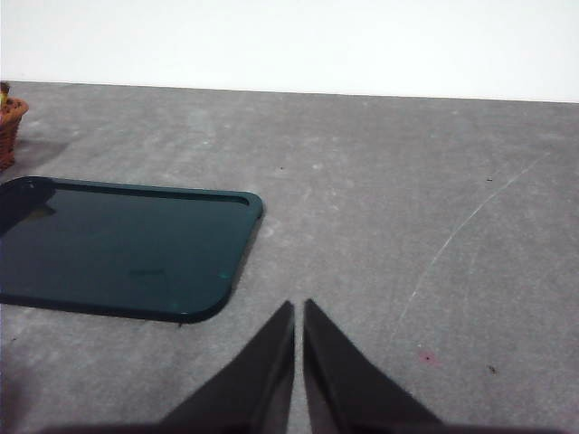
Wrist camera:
**Tell which is farther away: pixel (131, 218) or pixel (355, 59).**
pixel (355, 59)

**Tell which is farther away: pixel (444, 224) or pixel (458, 338).**
pixel (444, 224)

**Tell which is farther away: pixel (271, 43) or pixel (198, 277).**
pixel (271, 43)

**What is the direct line distance between pixel (541, 333) and pixel (444, 224)? Roughly is fine.**
~13 cm

**Based on this photo, what's the distance between pixel (131, 218) and pixel (458, 338)? Roughly is fine.**
~29 cm

**does pixel (541, 333) exceed 20 cm in distance from the camera
(yes/no)**
yes

**I'm wondering how far pixel (271, 43) is from pixel (198, 277). Roughly is fine.**
~48 cm

